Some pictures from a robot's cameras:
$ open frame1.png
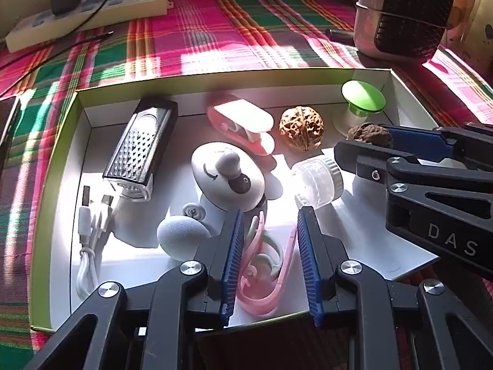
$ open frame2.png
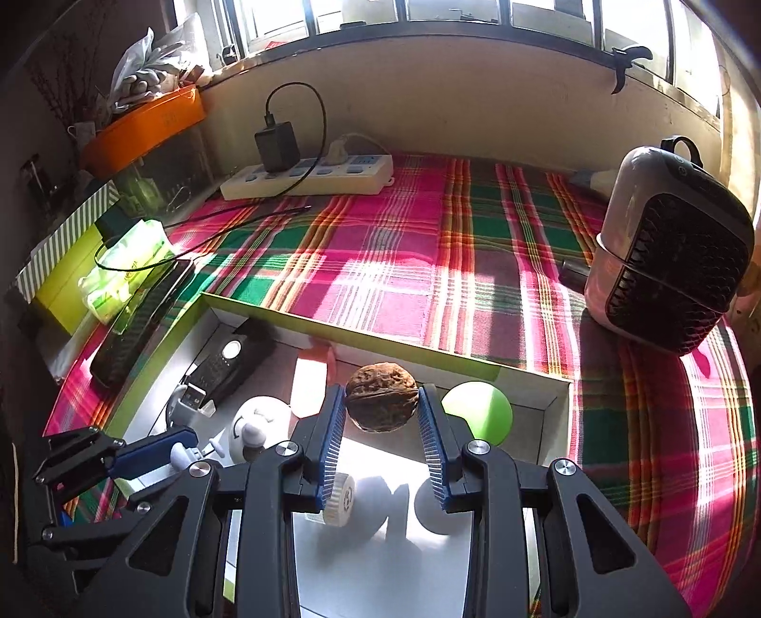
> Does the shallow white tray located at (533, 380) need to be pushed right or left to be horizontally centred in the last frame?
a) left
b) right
a)
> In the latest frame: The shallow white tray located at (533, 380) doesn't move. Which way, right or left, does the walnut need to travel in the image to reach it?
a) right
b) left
a)
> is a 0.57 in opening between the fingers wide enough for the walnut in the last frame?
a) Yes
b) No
b)
